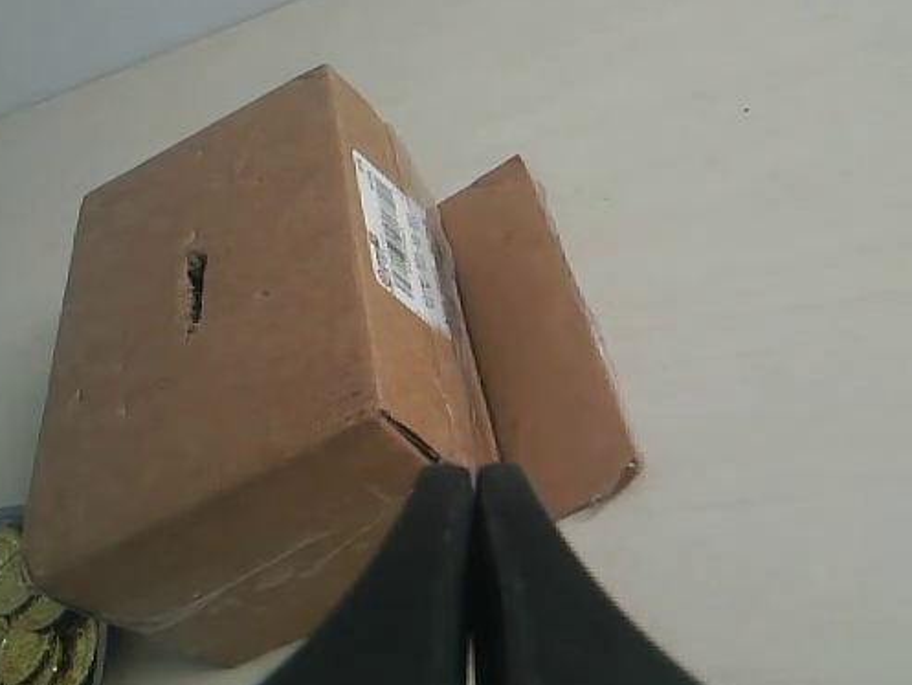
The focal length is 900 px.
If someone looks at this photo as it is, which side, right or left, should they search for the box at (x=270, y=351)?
left
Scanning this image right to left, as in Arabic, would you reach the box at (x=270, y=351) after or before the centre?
after
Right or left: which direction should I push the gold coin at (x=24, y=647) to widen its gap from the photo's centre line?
left
